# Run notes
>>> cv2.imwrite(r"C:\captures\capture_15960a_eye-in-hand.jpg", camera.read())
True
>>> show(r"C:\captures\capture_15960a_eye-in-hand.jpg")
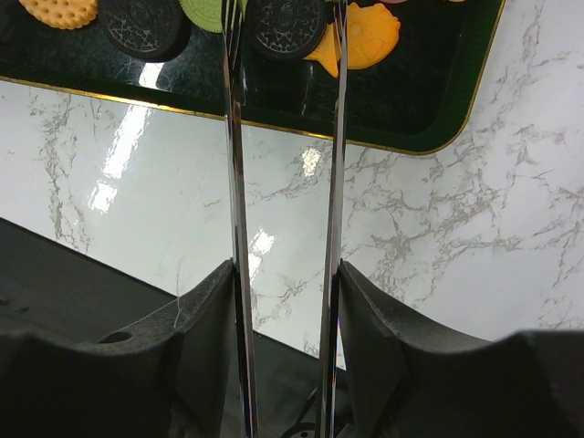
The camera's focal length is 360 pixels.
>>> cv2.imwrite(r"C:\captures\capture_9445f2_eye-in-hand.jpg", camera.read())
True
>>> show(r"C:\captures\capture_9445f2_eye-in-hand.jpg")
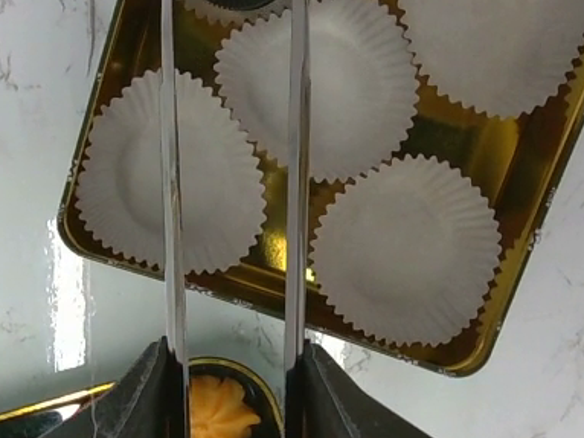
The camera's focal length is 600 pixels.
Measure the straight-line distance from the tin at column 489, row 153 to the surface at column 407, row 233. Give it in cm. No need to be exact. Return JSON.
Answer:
{"result_cm": 5}
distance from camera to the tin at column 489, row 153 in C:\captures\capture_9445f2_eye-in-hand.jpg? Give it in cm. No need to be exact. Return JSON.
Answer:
{"result_cm": 25}
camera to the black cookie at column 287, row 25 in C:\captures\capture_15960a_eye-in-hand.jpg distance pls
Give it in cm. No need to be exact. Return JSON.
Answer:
{"result_cm": 20}
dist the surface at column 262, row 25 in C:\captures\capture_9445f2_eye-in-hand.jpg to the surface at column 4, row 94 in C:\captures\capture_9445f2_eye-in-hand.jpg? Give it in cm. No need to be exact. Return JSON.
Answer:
{"result_cm": 12}
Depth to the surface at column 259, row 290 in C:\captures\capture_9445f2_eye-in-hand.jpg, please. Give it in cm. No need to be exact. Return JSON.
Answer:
{"result_cm": 24}
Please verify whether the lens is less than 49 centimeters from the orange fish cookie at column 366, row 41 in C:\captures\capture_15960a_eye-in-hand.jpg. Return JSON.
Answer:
{"result": true}
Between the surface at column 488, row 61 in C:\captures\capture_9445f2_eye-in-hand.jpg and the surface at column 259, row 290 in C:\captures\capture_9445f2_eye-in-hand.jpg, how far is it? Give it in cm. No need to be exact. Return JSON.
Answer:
{"result_cm": 13}
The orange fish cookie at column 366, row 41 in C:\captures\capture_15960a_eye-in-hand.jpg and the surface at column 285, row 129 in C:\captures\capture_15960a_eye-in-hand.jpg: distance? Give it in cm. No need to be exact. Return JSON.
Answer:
{"result_cm": 7}
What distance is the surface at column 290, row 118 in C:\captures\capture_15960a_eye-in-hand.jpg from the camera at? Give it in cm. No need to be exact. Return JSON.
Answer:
{"result_cm": 23}
